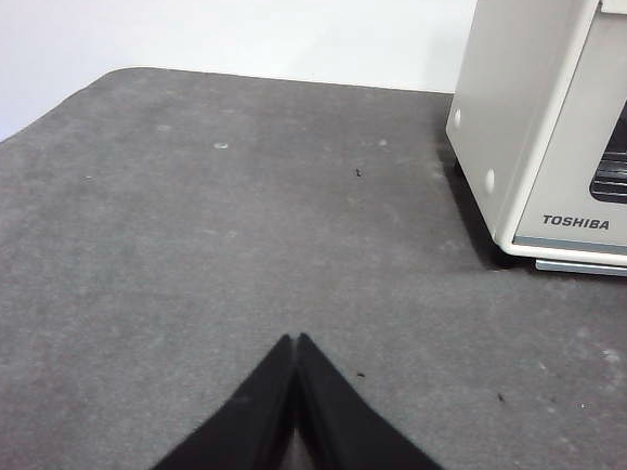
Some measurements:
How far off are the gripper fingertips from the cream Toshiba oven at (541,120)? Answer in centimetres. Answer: 22.7
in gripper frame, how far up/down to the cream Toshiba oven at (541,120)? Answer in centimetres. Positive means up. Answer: 3.1
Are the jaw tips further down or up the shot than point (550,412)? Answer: up
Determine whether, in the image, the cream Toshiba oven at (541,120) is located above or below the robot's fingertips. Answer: above
